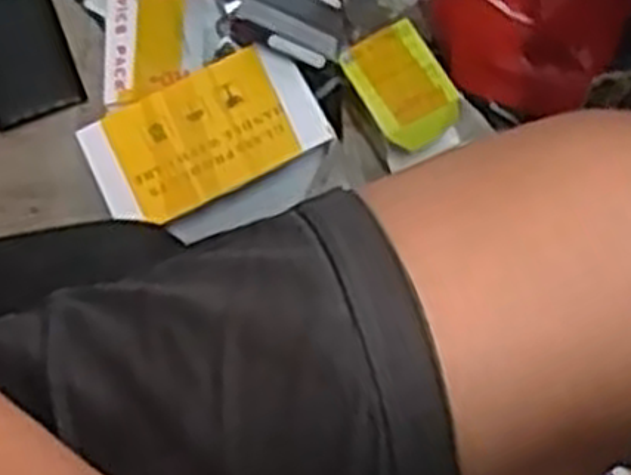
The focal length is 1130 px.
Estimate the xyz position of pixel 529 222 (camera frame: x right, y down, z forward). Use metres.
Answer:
(0.077, -0.005, 0.402)

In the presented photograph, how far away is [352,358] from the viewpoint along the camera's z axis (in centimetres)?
40.7

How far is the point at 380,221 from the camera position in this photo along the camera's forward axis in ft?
1.394

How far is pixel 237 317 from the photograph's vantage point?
41.9cm

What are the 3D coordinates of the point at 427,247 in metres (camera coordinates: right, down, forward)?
(0.041, 0.004, 0.411)

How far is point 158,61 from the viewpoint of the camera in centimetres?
107.4

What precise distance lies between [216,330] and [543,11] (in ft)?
2.120

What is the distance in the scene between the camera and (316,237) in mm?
430

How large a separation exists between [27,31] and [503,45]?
0.474 metres

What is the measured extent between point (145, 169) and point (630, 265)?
625mm

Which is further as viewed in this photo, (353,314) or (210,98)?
(210,98)

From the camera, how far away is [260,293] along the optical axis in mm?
420

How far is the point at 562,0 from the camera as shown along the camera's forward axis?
0.969 m

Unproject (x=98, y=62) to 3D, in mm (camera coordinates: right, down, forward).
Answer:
(-211, -169, 1089)

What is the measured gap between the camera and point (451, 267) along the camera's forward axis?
40.6 cm

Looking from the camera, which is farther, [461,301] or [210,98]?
[210,98]

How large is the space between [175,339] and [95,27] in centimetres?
74.7

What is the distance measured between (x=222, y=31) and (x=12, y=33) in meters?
0.213

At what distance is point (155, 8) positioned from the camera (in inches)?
43.11

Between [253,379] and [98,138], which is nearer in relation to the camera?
[253,379]

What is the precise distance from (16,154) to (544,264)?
2.593 ft
